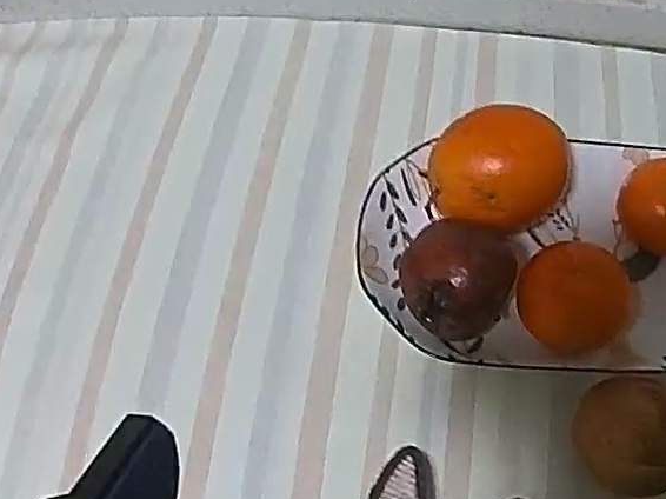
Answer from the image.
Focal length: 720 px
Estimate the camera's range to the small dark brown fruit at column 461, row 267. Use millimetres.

369 millimetres or so.

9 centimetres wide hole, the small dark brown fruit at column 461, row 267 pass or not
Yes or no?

yes

